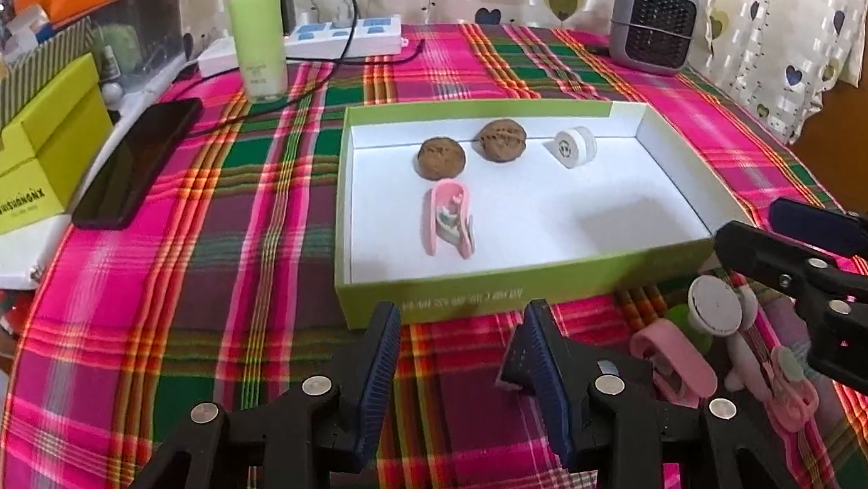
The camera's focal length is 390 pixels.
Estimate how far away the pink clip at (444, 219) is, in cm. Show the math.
Actual span ≈ 2.4 cm
Opposite edges: (427, 219), (471, 219)
Apparent span = 471 - 427 = 44 px
Depth = focal length · actual span / apparent span = 390 · 2.4 / 44 = 21.3 cm
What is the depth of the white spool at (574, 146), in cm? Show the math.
Actual span ≈ 3.0 cm
Opposite edges: (555, 153), (595, 140)
Apparent span = √((595 - 555)² + (153 - 140)²) = 42 px
Depth = focal length · actual span / apparent span = 390 · 3.0 / 42 = 27.9 cm
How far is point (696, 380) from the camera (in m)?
0.14
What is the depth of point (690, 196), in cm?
25.0
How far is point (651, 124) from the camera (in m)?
0.28
